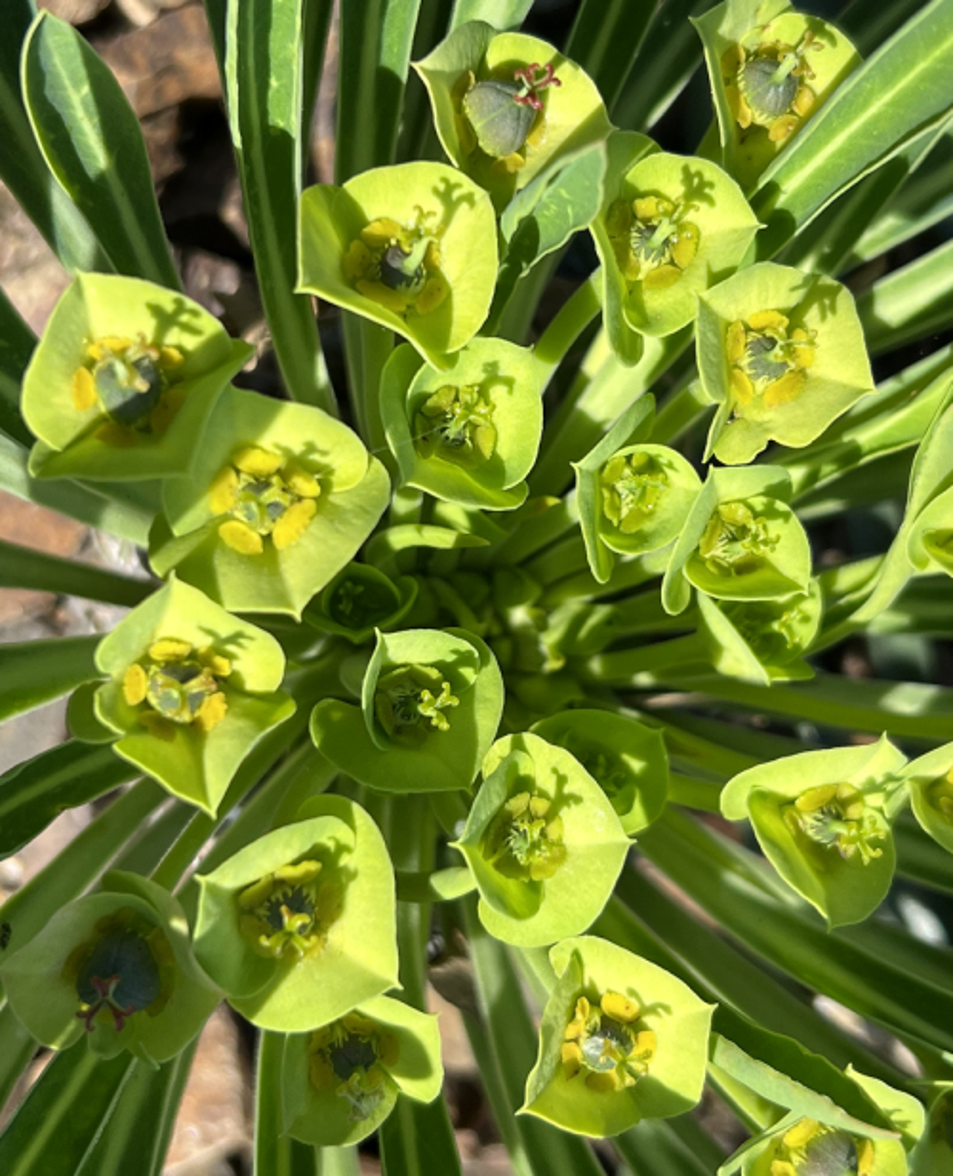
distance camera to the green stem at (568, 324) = 18.6 centimeters.
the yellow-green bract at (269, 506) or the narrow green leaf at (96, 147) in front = The yellow-green bract.
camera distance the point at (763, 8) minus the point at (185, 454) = 3.1 centimeters.
